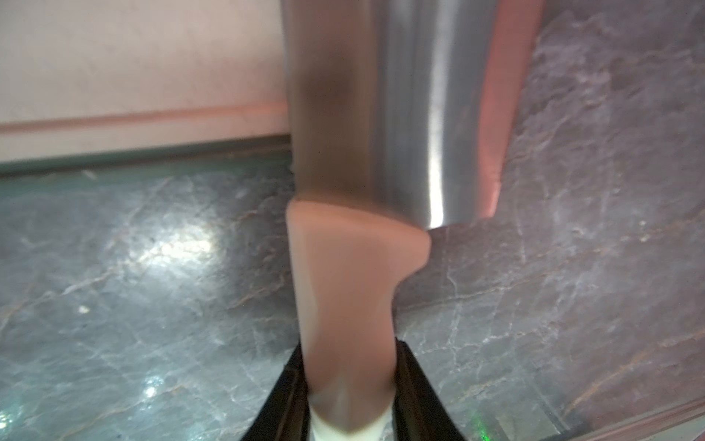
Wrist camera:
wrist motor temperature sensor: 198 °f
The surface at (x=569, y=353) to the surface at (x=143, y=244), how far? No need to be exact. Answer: Around 21 cm.
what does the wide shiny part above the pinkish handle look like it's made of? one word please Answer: metal
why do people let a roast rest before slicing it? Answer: resting helps the meat hold on to its juices when you cut it.
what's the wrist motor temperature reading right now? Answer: 198 °f
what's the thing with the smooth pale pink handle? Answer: a wide-bladed knife
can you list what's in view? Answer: a knife, a veined counter, a pale flat-edged object, black gripper tips
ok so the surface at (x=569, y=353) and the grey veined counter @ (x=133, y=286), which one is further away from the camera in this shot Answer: The surface at (x=569, y=353) is further away.
